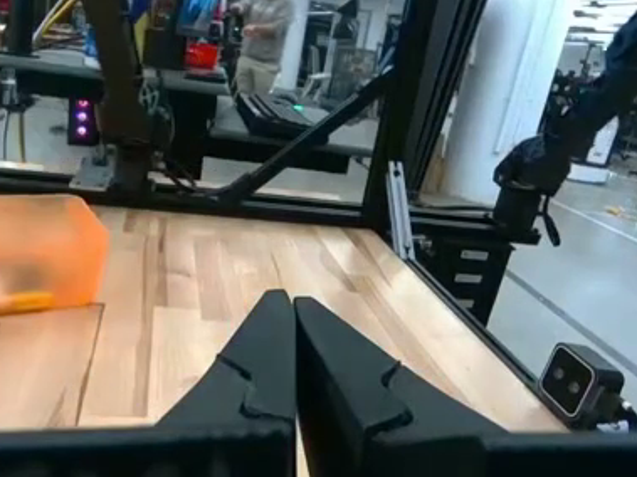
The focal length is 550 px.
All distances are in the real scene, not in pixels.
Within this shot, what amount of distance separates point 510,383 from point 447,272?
38.9 centimetres

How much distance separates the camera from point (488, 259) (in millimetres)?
888

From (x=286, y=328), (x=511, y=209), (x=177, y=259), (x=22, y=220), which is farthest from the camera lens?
(x=511, y=209)

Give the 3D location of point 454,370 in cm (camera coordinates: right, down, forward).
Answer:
(11.4, 11.2, 48.5)

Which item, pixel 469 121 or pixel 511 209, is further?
pixel 469 121

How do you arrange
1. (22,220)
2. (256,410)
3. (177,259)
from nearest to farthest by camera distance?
(256,410) < (22,220) < (177,259)

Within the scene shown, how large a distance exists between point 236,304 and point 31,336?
18.4 cm

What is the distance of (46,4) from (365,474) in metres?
1.186

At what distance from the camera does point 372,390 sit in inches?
2.74

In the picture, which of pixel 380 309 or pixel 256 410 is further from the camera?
pixel 380 309

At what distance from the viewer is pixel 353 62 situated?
3.926 m

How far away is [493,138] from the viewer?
148.41 inches

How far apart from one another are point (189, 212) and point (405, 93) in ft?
1.131

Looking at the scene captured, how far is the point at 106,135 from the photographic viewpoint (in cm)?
69.4

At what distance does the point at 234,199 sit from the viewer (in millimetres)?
751

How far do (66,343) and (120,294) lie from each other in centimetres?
9.0

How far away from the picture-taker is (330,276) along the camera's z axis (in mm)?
618

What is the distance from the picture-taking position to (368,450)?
6.3 cm

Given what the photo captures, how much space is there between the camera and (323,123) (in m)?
0.774

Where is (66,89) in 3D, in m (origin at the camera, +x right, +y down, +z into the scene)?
(-0.460, -0.272, 0.935)

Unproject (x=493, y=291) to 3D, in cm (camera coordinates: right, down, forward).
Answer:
(27.5, 8.4, 91.4)

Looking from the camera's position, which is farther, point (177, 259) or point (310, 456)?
point (177, 259)

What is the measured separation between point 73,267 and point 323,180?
0.536 metres
